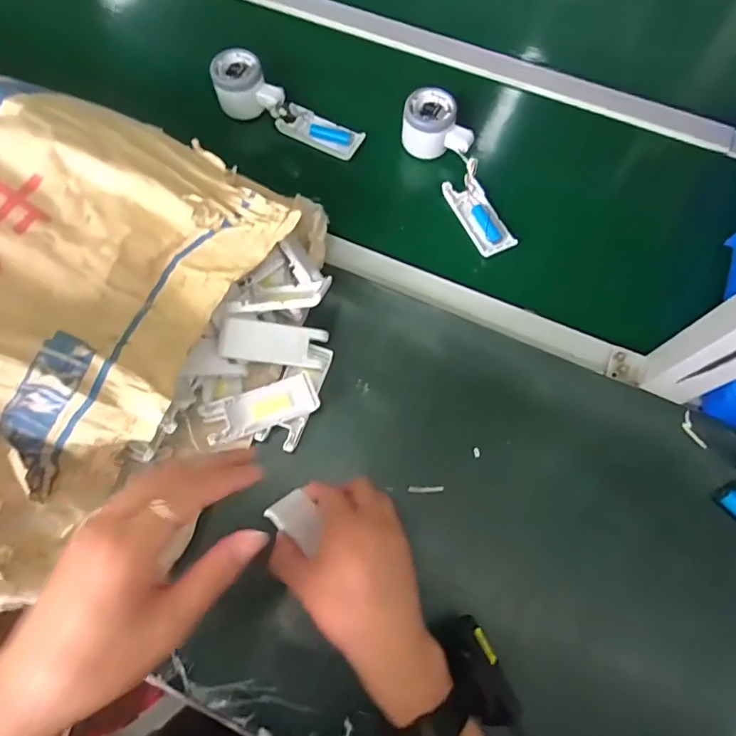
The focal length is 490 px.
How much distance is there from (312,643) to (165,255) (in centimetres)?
34.9

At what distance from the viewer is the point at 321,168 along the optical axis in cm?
65.7

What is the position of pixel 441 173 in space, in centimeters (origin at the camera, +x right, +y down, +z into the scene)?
(9.1, -24.0, 60.2)

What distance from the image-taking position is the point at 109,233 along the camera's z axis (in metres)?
0.376

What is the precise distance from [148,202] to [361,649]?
0.366 m

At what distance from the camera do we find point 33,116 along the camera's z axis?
0.356m

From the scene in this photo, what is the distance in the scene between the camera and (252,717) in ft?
1.284

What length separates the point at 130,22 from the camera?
129.9 cm

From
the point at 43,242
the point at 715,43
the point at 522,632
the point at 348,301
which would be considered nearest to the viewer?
the point at 43,242

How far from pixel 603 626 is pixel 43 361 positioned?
1.612 feet

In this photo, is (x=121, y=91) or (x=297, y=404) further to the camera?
(x=121, y=91)

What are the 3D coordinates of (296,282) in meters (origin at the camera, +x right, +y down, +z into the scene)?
(-0.070, -0.083, 0.477)

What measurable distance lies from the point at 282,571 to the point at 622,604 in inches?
11.86

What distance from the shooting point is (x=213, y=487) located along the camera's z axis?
11.17 inches

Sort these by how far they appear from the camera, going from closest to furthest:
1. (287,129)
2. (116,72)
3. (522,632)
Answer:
(522,632)
(287,129)
(116,72)

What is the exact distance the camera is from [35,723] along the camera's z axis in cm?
23.2

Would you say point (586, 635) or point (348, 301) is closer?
point (586, 635)

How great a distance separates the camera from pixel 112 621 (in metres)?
0.237

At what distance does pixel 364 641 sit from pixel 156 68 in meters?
1.587

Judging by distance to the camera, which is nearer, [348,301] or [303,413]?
[303,413]

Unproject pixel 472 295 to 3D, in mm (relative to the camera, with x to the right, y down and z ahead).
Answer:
(114, -79, 532)

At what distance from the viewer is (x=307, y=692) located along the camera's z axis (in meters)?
0.398

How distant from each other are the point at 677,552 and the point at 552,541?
0.111 m
